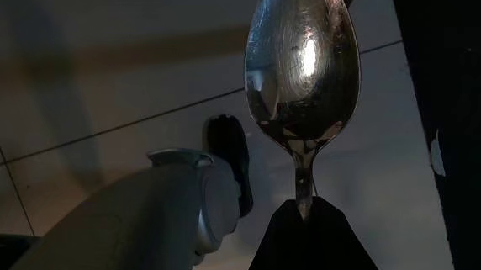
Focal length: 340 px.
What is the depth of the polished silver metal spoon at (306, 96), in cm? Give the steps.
Actual span ≈ 3.6 cm
Edge pixels: (246, 96), (357, 96)
Apparent span = 357 - 246 = 111 px
Distance = focal length × actual span / apparent span = 340 × 3.6 / 111 = 11.0 cm
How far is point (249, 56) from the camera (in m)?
0.114
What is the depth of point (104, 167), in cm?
65.9
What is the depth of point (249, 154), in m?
0.643
